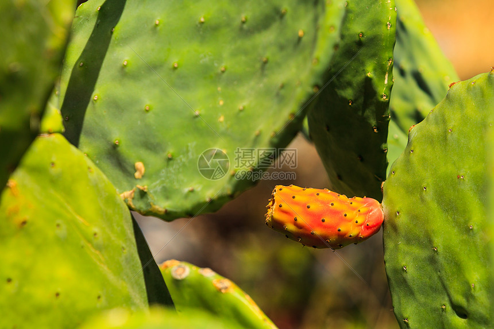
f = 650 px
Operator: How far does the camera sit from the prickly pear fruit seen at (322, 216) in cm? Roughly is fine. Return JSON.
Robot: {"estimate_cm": 41}
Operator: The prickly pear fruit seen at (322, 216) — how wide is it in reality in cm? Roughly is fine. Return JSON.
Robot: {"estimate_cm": 4}
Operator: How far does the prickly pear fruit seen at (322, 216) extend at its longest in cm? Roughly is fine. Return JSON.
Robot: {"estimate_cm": 7}
